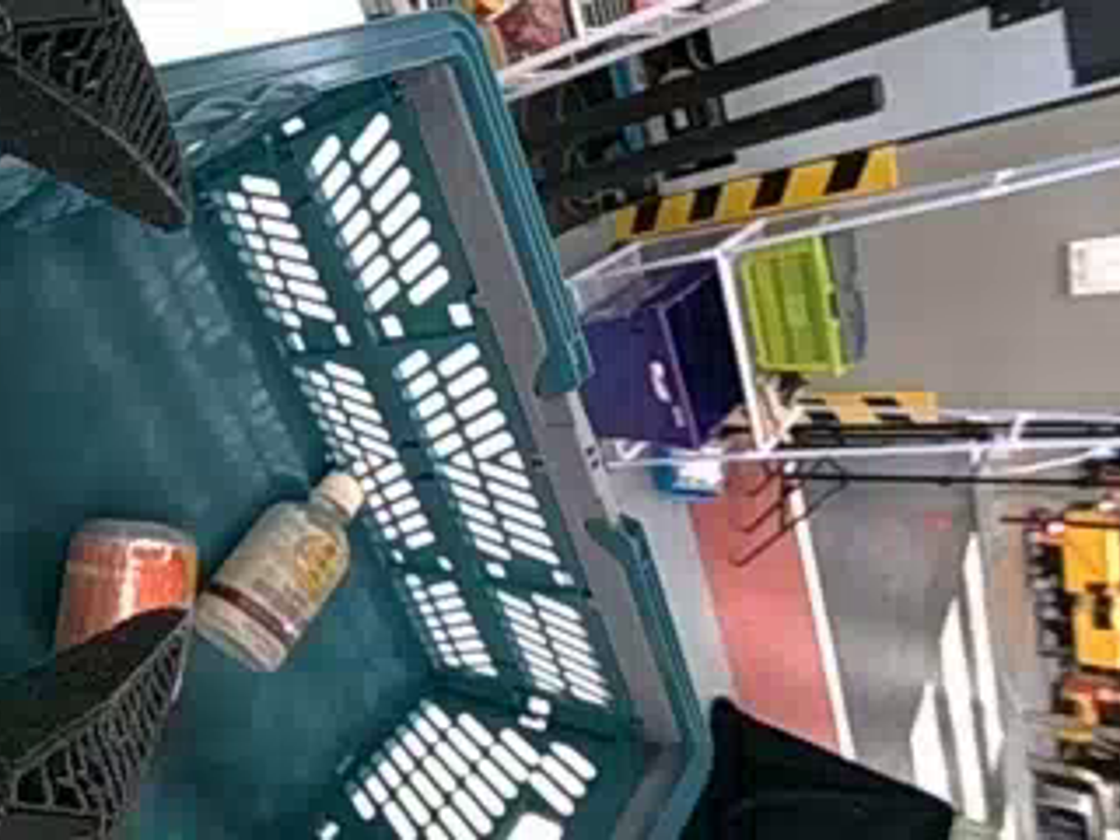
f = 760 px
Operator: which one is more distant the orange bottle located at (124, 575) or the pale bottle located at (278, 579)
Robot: That's the pale bottle.
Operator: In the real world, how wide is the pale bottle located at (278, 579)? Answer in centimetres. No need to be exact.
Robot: I'd say 7 cm.
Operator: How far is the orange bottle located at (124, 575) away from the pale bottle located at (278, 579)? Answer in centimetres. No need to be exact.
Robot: Close to 9 cm.
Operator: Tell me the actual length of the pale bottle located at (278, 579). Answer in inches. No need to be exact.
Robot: My estimate is 5 in.
